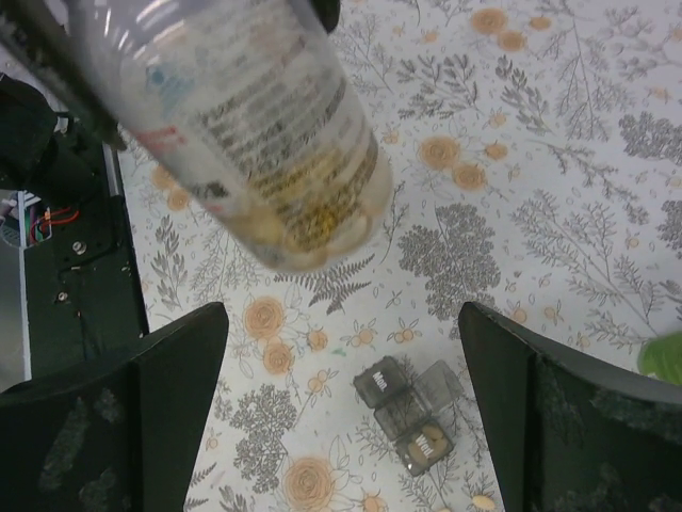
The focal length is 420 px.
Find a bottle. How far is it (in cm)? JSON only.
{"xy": [232, 90], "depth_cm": 7.8}
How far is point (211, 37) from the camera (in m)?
0.074
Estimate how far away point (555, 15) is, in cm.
45.7
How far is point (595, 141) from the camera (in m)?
0.396
